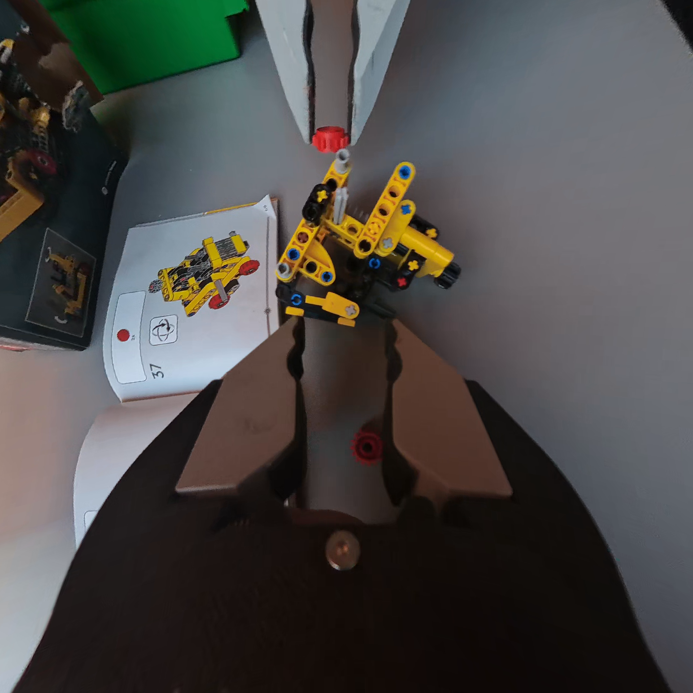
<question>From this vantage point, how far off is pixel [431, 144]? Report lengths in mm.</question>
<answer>About 184 mm from the camera.</answer>
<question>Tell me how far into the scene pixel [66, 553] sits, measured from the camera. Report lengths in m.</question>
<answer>Maybe 0.154 m.</answer>
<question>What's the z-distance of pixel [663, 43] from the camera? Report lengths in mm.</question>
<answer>The camera is 179 mm from pixel [663, 43].</answer>
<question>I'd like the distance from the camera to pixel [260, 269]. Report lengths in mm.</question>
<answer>The depth is 167 mm.</answer>
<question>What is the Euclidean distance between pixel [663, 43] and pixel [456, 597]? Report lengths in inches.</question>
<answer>Just about 12.5 in.</answer>
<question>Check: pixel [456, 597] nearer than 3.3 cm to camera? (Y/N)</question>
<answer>N</answer>
